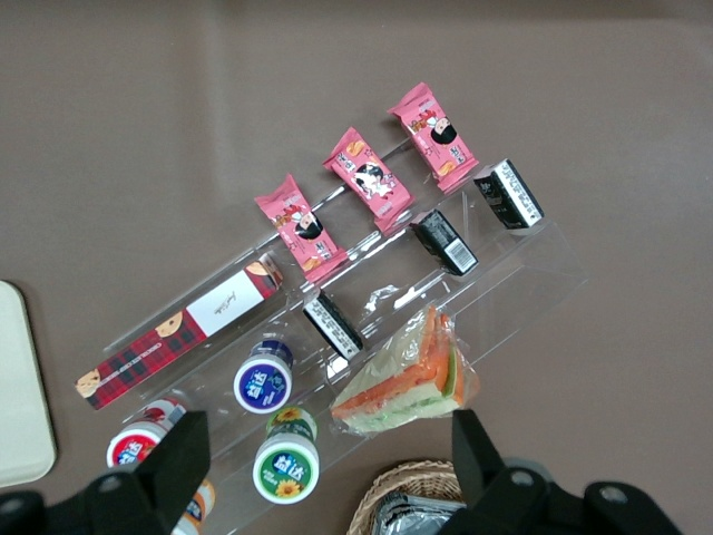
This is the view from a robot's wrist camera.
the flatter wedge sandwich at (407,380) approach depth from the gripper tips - 0.193 m
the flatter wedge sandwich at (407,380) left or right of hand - right
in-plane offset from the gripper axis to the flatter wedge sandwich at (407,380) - right 0.046 m / down 0.065 m
